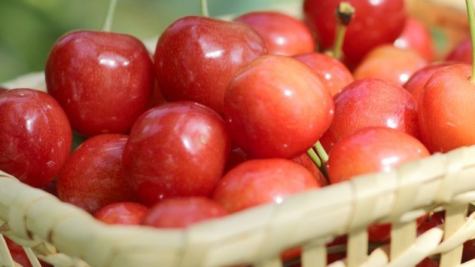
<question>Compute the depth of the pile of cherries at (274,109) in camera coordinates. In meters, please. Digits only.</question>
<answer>0.256</answer>
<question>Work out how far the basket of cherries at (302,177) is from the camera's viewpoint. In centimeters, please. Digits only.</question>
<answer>25.1</answer>
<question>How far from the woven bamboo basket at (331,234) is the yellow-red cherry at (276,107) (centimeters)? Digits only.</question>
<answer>3.6</answer>
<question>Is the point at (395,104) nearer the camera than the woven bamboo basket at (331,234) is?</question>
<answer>no</answer>
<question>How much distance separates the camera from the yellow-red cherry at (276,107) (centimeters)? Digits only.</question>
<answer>25.6</answer>
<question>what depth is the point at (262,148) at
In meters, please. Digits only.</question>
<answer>0.260</answer>
